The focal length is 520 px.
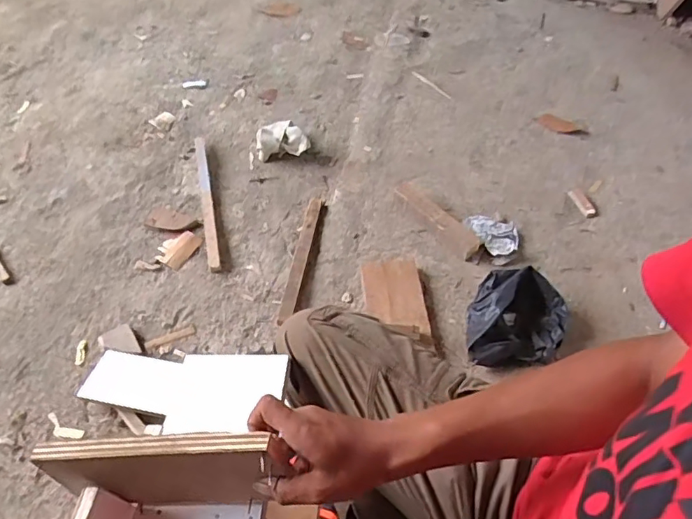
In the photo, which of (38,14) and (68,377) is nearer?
(68,377)

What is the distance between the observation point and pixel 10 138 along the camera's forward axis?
138.4cm

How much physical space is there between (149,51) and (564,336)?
1507mm

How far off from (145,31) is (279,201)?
93.9 centimetres

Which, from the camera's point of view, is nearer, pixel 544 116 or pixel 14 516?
pixel 14 516

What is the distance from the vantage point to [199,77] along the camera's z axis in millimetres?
1583

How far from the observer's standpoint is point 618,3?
1897 mm

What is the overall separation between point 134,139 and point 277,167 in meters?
0.41

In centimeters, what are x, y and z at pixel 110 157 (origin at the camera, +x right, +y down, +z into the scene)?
(-61.6, -26.7, 134.7)

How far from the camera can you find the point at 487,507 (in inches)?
20.72

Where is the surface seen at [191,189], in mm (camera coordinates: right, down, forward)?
(-383, -174, 1276)

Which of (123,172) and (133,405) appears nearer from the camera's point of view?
(133,405)

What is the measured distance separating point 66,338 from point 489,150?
1098mm

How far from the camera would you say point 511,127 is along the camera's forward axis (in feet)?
4.67

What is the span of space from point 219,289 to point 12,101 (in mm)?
954

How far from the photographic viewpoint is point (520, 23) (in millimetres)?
1805

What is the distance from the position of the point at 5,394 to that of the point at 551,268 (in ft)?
3.69

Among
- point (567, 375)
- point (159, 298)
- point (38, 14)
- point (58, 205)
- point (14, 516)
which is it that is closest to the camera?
point (567, 375)

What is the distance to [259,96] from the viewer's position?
4.995ft

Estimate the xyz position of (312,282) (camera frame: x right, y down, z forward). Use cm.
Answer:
(-7.1, 4.9, 110.2)

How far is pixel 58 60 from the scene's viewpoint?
5.399 feet

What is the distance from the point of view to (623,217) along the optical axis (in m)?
1.24

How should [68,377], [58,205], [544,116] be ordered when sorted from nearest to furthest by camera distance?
[68,377] → [58,205] → [544,116]
